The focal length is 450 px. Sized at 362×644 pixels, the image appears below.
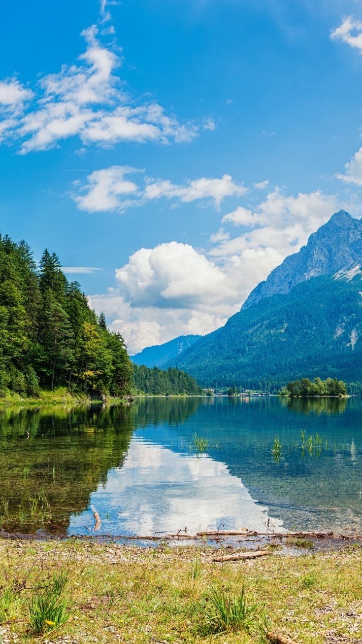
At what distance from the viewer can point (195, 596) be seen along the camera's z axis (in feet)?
34.4

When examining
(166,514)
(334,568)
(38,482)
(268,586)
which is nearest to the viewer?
(268,586)

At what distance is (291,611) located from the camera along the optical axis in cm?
985

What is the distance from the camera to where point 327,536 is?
61.1 ft

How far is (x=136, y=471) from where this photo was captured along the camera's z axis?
103 feet

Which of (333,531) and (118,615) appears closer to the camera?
(118,615)

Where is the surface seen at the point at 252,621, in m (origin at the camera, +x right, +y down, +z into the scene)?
(1.44, 6.01, 9.06)

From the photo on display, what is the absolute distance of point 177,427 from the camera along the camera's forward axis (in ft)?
218

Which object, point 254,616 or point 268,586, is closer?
point 254,616

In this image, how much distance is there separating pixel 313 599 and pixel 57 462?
998 inches

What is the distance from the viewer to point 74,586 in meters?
11.2

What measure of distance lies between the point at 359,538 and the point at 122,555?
390 inches

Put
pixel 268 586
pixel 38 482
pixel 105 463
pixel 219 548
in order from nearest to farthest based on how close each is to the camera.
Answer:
pixel 268 586
pixel 219 548
pixel 38 482
pixel 105 463

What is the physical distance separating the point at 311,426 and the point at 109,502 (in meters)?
50.6

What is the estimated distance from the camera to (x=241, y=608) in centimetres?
904

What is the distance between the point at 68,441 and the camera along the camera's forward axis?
42666mm

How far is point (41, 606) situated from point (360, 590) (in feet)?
25.4

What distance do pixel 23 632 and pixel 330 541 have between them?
13447 mm

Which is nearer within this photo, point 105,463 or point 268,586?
point 268,586

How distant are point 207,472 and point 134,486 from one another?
23.5ft

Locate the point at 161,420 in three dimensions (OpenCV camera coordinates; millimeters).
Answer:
(-3416, 17474, 78418)

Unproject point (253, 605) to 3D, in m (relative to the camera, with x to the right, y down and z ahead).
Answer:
(1.56, 6.08, 9.69)

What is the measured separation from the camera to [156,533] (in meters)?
18.8
